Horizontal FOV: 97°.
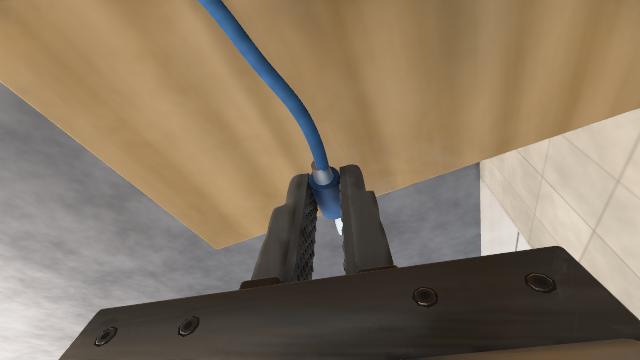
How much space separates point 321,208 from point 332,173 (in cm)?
2.3

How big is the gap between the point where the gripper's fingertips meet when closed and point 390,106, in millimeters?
82

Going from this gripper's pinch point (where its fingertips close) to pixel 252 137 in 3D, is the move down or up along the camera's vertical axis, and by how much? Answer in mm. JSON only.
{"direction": "up", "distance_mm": 33}

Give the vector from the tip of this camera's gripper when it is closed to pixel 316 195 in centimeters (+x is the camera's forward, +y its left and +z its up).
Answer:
(-1.0, 0.6, -0.5)

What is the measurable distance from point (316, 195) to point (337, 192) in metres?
0.01

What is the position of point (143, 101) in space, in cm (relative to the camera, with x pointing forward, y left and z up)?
(17.8, 11.1, 4.9)

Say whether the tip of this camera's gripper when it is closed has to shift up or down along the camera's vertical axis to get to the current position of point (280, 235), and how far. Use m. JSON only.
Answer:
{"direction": "down", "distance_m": 0.017}

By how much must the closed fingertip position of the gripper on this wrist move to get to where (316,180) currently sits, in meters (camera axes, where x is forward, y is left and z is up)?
(-0.015, 0.006, 0.003)

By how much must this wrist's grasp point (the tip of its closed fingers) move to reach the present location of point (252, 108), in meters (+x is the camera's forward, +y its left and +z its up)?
(0.036, 0.049, 0.050)

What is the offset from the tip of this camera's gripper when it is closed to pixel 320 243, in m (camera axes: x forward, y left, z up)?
(1.558, 0.001, -0.379)

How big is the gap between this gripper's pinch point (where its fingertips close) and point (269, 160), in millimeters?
82

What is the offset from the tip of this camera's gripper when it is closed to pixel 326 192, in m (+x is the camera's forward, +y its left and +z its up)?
(-0.015, 0.001, -0.003)

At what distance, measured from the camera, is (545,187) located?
0.88m

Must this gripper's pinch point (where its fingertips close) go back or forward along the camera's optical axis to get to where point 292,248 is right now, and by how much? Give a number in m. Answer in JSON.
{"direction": "back", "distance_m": 0.055}

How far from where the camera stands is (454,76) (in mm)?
185

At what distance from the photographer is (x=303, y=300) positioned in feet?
0.20

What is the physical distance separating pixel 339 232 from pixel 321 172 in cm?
6.1

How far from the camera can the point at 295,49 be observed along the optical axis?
6.49 inches

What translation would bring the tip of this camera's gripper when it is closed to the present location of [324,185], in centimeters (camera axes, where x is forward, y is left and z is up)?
(-1.5, 0.2, 0.0)

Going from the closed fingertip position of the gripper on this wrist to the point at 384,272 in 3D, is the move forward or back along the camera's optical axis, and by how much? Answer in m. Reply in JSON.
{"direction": "back", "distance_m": 0.090}
